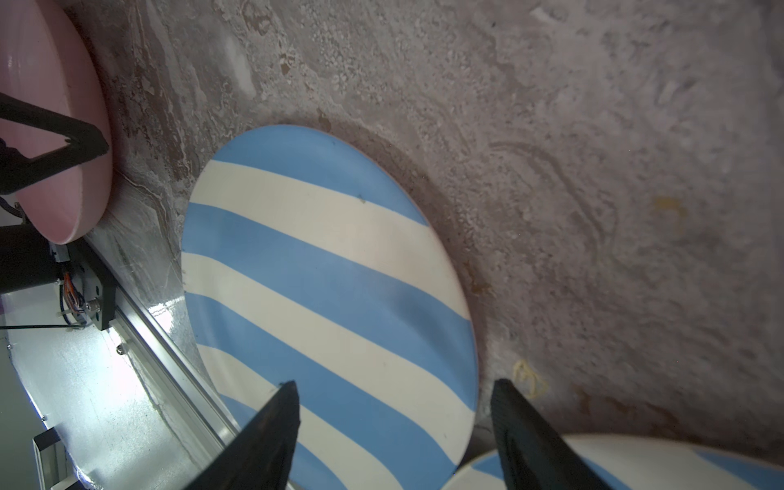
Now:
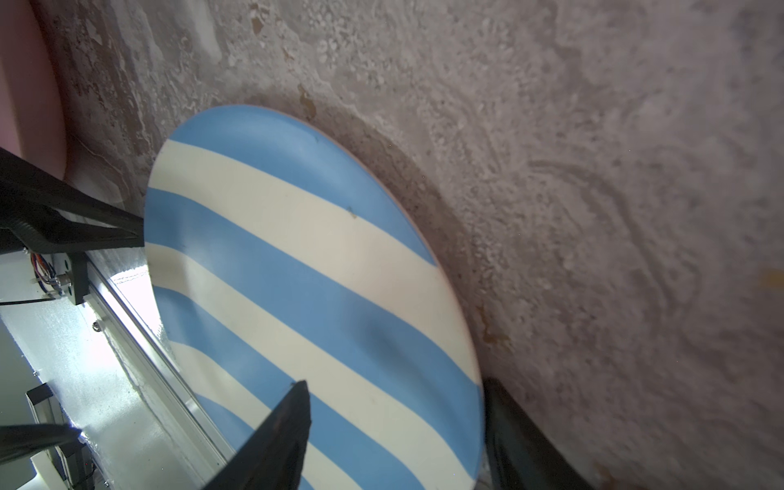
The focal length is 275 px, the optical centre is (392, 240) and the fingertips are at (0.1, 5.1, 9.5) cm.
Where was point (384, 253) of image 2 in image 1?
[389, 228]
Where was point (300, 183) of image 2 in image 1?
[320, 181]
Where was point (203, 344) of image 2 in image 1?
[227, 343]
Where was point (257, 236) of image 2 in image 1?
[283, 231]
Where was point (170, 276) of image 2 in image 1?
[202, 282]
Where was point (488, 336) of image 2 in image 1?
[475, 287]
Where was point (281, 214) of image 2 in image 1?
[303, 210]
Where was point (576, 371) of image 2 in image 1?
[545, 303]
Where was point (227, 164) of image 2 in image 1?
[259, 175]
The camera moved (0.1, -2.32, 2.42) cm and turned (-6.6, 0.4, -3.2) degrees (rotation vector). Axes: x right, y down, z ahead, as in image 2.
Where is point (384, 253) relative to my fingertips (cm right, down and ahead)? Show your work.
Match in image 1: (389, 228)
Lens distortion: small
With the camera's turn undone = (389, 228) rotated by (6.6, -0.4, 3.2) degrees = (389, 196)
Parallax in y = 196 - 253 = -57 px
Pixels from centre = 196 - 240 = -44 px
Depth = (focal length · move down - pixels from centre · move ahead) / parallax = (275 · (-2.32) - (-44) · 2.42) / (-57) = (-638 - (-106.48)) / (-57) = -531.52 / (-57) = 9.3 cm
Right of the camera = (x - centre x) · depth / focal length = (384 - 392) · 9.3 / 275 = -0.3 cm
Down from the camera = (y - centre y) · depth / focal length = (253 - 240) · 9.3 / 275 = 0.4 cm
From the fingertips = (right, down, depth) - fingertips = (-0.3, 0.4, 9.3) - (0.1, 5.1, 9.5) = (-0.4, -4.7, -0.2) cm
Would the fingertips close on that exact spot? no
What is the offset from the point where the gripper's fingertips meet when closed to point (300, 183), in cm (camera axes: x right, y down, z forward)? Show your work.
Match in image 1: (320, 181)
Lens distortion: small
With the camera's turn undone = (320, 181) rotated by (6.6, -0.4, 3.2) degrees = (320, 143)
Parallax in y = 143 - 183 = -40 px
Pixels from centre = 143 - 240 = -97 px
Depth = (focal length · move down - pixels from centre · move ahead) / parallax = (275 · (-2.32) - (-97) · 2.42) / (-40) = (-638 - (-234.74)) / (-40) = -403.26 / (-40) = 10.1 cm
Right of the camera = (x - centre x) · depth / focal length = (300 - 392) · 10.1 / 275 = -3.4 cm
Down from the camera = (y - centre y) · depth / focal length = (183 - 240) · 10.1 / 275 = -2.1 cm
From the fingertips = (right, down, depth) - fingertips = (-3.4, -2.1, 10.1) - (0.1, 5.1, 9.5) = (-3.5, -7.2, 0.6) cm
Would the fingertips close on that exact spot? no
